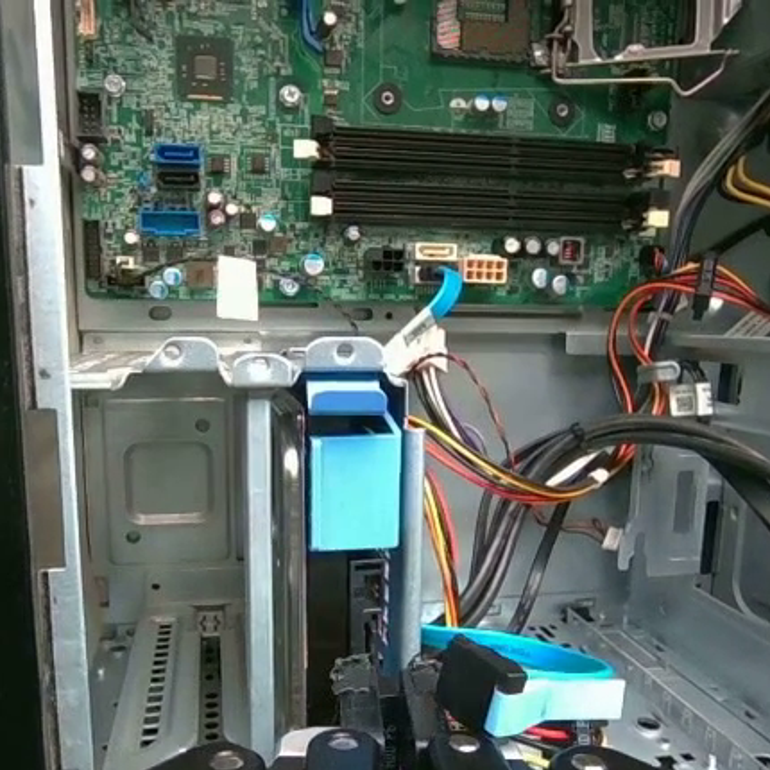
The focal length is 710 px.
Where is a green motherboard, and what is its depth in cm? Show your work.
Position in the image: (421, 97)
Edges: (77, 148), (641, 155)
Size in the image = √((641 - 77)² + (155 - 148)²) = 564 px
Actual size ≈ 22.8 cm
Depth = focal length × actual size / size in the image = 710 × 22.8 / 564 = 28.7 cm
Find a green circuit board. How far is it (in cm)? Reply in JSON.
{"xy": [144, 49], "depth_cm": 26.4}
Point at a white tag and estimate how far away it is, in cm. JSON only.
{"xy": [239, 303], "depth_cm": 23.2}
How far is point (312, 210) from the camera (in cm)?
26.8
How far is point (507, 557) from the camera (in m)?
0.27
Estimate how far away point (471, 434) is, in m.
0.29
